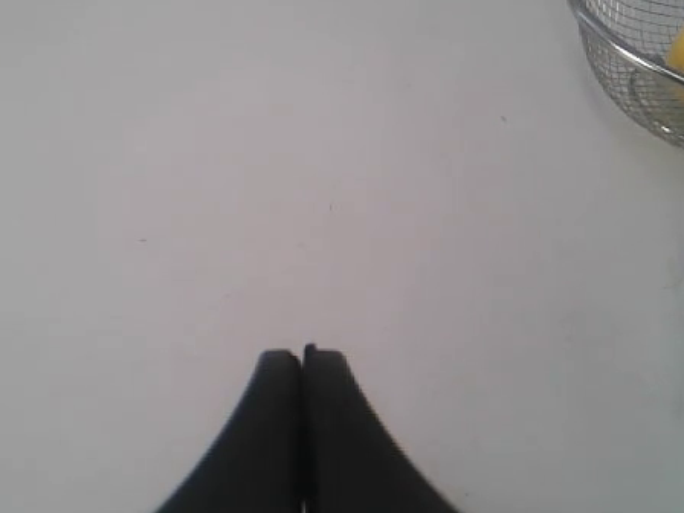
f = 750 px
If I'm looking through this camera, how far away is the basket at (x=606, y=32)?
It's 0.360 m away.
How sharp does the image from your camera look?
The image is somewhat soft and low in detail.
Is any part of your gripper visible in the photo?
Yes, the dark gripper shows at the bottom of the photo.
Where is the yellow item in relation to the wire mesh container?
The yellow item is inside the wire mesh container.
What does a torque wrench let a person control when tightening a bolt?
It lets a person control how much turning force is applied to the bolt.
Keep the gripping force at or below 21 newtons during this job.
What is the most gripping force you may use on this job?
21 newtons
